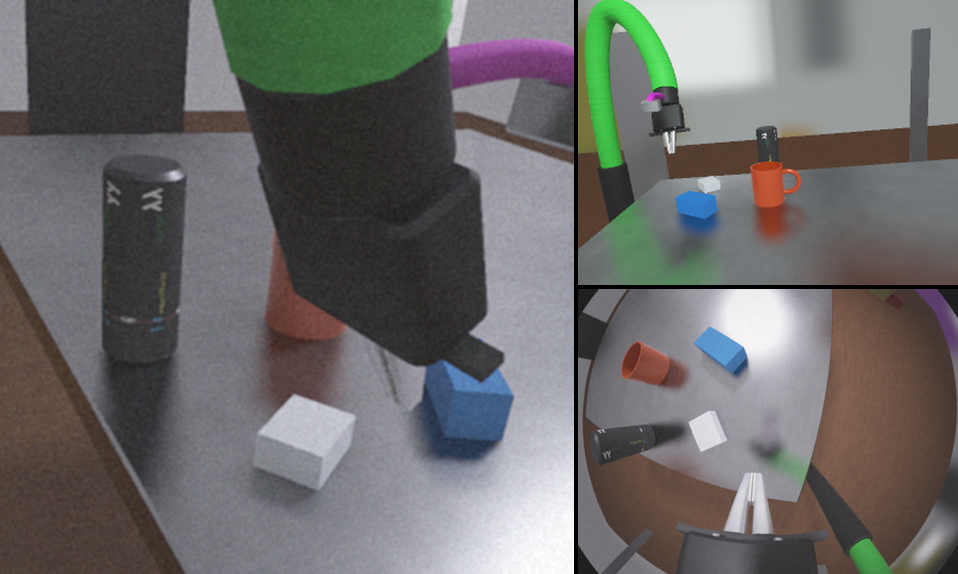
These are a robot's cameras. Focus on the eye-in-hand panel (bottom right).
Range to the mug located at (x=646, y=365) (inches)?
5.5 inches
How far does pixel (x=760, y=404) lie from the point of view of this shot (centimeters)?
20.0 centimeters
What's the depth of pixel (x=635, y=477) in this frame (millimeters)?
1100 millimeters
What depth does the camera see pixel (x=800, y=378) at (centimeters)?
19.5 centimeters
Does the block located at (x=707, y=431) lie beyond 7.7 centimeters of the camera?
Yes
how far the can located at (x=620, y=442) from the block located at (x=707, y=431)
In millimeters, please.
152 millimeters
